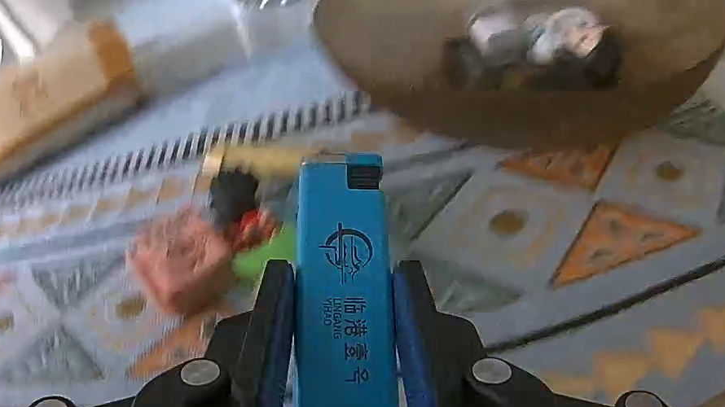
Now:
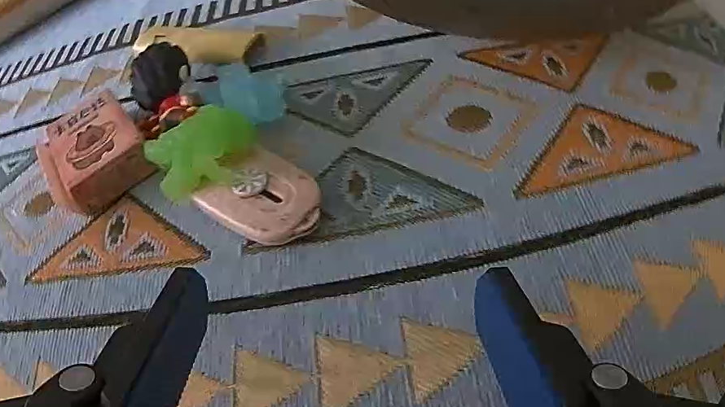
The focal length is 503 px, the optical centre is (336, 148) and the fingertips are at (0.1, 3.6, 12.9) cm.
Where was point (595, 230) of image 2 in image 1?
[616, 309]
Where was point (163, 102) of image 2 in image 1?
[242, 218]
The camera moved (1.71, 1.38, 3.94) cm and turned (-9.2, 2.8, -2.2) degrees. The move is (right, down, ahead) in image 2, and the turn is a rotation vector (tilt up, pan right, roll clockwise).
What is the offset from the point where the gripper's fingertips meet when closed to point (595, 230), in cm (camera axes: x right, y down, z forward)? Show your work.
Same point in image 1: (616, 309)
Lens distortion: too large to triangulate
Estimated depth ≈ 15.8 cm
Right of the camera ≈ 9.0 cm
Down from the camera ≈ 2.9 cm
From the fingertips = (right, down, depth) − fingertips = (9.0, 2.9, 15.8) − (0.1, 3.6, 12.9) = (8.9, -0.7, 2.9) cm
Would the fingertips close on that exact spot? no
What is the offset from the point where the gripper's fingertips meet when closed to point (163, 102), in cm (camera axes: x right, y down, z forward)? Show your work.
Same point in image 1: (242, 218)
Lens distortion: too large to triangulate
Estimated depth ≈ 21.9 cm
Right of the camera ≈ -7.9 cm
Down from the camera ≈ -2.1 cm
From the fingertips = (right, down, depth) − fingertips = (-7.9, -2.1, 21.9) − (0.1, 3.6, 12.9) = (-8.0, -5.7, 9.0) cm
Would the fingertips close on that exact spot? no
